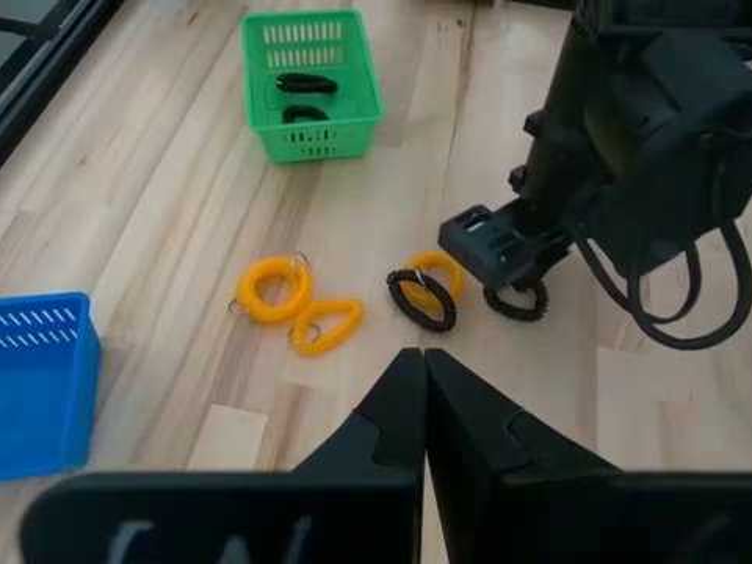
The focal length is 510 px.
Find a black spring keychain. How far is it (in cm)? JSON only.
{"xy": [439, 326], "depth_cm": 38.8}
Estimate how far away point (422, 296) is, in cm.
40.0
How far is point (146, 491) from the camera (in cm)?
3.5
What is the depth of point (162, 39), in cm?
54.3
